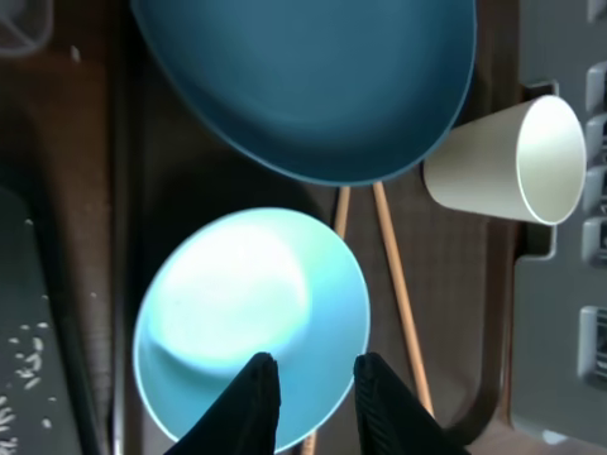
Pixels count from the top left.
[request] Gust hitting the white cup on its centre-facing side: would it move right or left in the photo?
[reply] Right.
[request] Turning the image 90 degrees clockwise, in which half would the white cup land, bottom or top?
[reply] Bottom.
